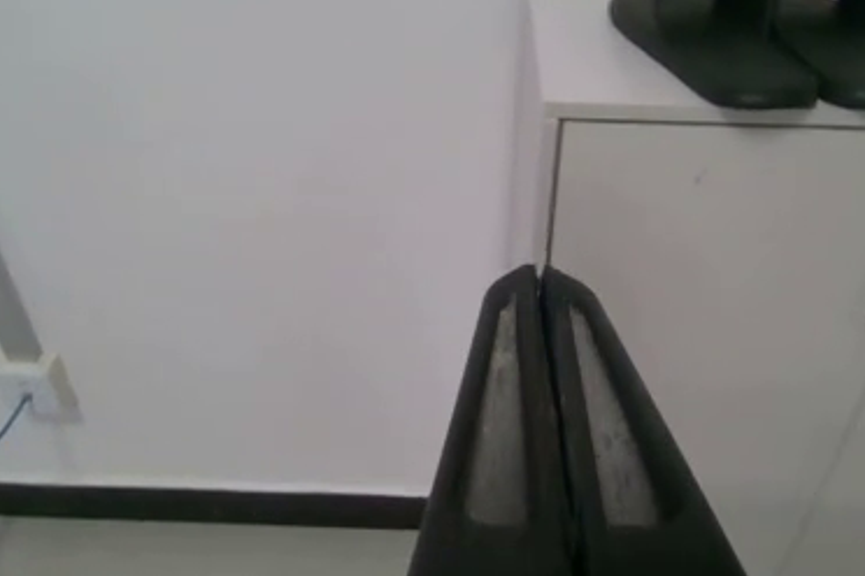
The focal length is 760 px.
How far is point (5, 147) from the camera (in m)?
0.618
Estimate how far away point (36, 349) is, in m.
0.743
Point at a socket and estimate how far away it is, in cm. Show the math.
Pixel: (38, 377)
Endpoints: (5, 397), (69, 385)
Apparent size = sqrt((69 - 5)**2 + (397 - 385)**2) = 65 px
Actual size ~ 6.5 cm
Depth = focal length * actual size / apparent size = 760 * 6.5 / 65 = 76.0 cm
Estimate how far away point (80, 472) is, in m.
0.856
